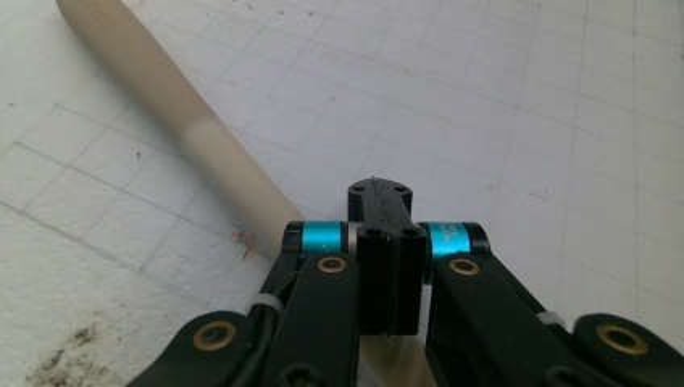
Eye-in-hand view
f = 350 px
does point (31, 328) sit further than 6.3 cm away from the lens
Yep
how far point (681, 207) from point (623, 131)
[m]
0.036 m
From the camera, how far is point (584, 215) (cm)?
12.3 cm
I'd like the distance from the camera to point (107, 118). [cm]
13.4 cm
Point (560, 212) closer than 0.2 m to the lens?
Yep
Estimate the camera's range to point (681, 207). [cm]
12.7 cm
